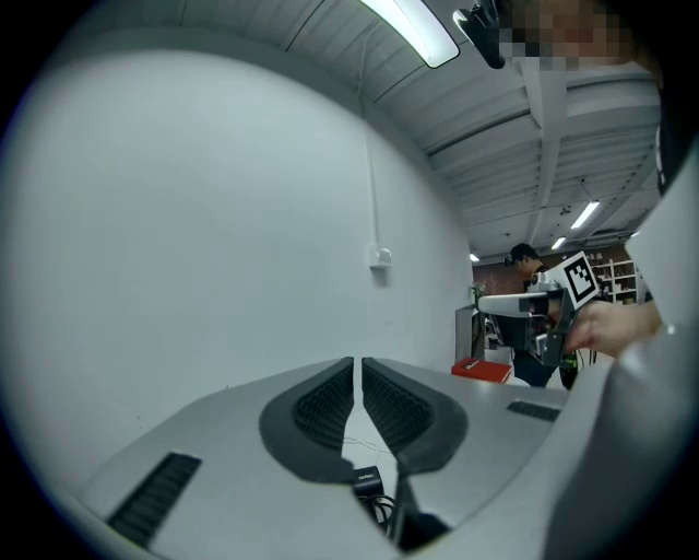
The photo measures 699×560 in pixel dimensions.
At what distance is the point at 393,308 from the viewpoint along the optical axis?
2.285 ft

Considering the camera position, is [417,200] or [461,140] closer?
[417,200]

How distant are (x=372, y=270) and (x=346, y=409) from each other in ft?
1.842

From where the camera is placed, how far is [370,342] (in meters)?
0.586

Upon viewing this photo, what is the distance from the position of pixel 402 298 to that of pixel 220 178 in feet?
2.604

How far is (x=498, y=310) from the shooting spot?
18.3 centimetres

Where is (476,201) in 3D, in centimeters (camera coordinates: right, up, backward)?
(197.5, 122.5, -210.6)

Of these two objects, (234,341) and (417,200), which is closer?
(234,341)

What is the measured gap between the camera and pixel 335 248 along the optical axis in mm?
531

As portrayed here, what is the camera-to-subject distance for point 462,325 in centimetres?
121.2

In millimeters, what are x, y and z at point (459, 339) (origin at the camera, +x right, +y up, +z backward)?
(913, -517, -1215)

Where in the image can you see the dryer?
[366,479]

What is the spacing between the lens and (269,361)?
0.360 m

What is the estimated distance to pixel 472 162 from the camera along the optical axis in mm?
1388

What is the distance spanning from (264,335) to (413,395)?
1.296ft

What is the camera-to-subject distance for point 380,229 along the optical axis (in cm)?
69.6

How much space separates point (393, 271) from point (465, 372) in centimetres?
58.6

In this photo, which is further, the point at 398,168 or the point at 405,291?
the point at 398,168
